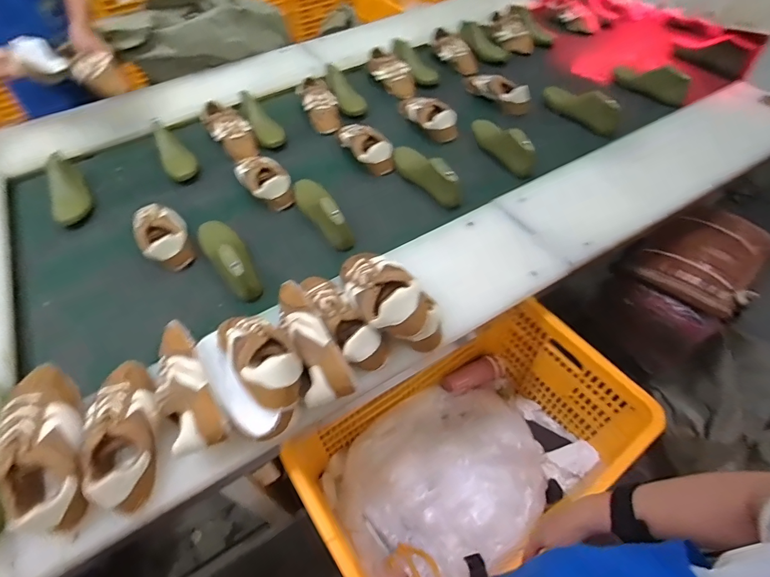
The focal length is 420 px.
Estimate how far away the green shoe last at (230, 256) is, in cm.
90.5
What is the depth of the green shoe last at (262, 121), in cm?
123.8
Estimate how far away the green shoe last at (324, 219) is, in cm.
98.3
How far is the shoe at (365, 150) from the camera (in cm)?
114.6
